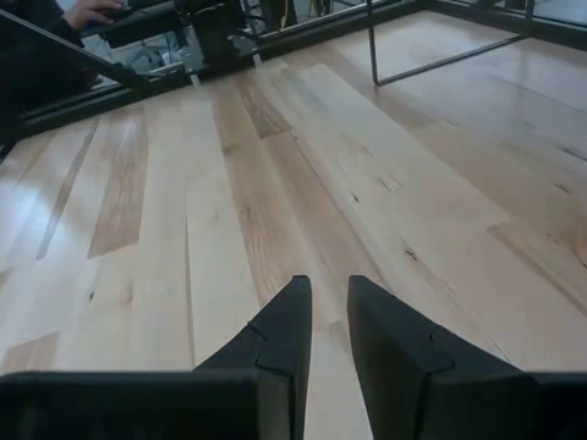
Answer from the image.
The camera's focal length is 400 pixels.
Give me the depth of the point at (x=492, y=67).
Close to 44.7 cm.
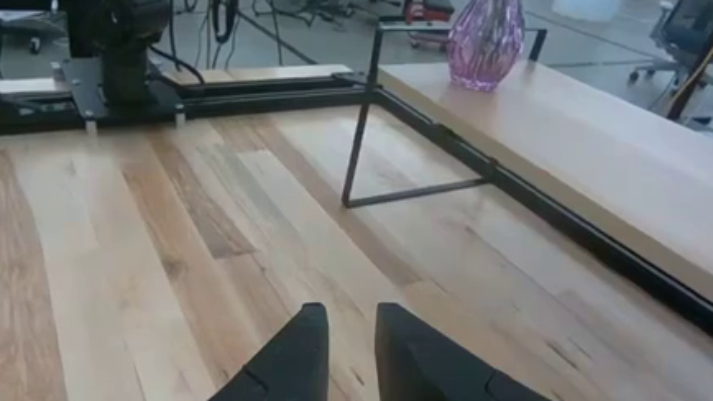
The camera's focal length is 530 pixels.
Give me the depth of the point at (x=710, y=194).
Close to 35.9 cm.
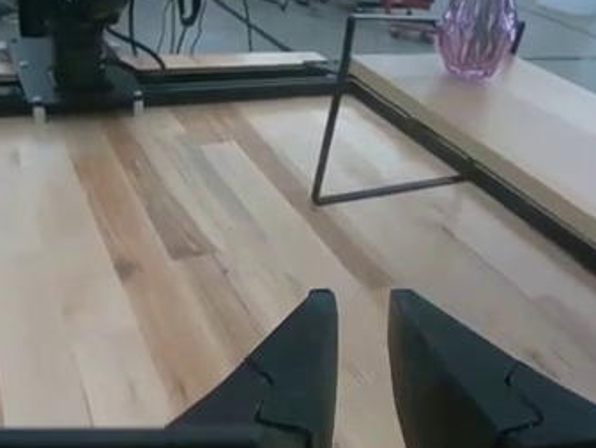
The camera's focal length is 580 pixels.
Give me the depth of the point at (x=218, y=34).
Close to 358.7 cm.
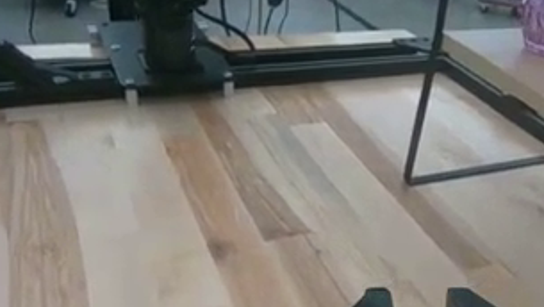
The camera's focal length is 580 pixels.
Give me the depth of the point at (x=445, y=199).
Close to 52.2 cm.
